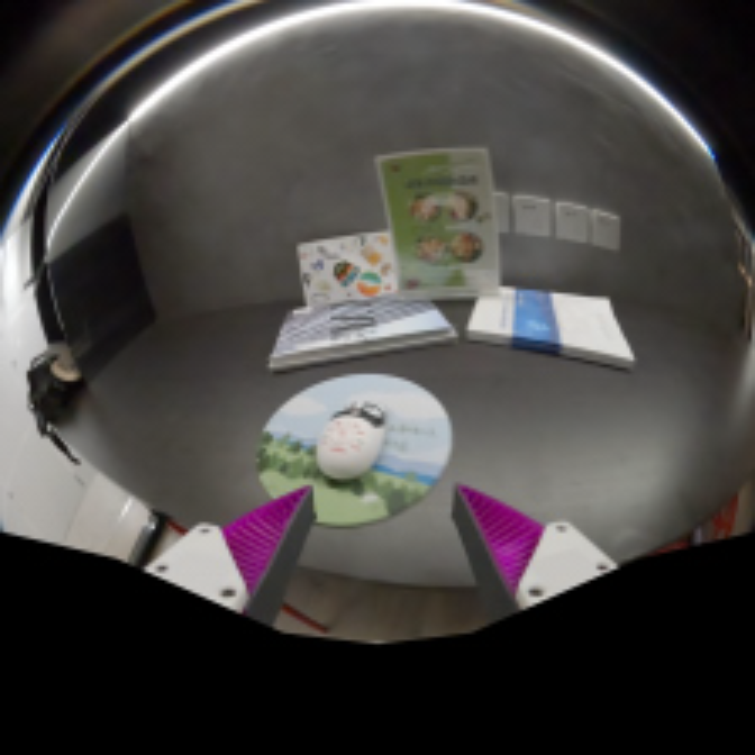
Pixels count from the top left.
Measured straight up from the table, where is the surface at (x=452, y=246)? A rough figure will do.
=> 13 cm
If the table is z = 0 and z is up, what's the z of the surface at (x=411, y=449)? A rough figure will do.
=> 0 cm
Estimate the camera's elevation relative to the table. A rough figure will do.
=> 24 cm
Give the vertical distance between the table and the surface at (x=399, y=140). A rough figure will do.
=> 37 cm
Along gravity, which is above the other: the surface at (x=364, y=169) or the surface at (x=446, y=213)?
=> The surface at (x=364, y=169)
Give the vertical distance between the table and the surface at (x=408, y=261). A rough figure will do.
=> 10 cm
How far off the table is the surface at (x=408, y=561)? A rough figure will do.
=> 0 cm
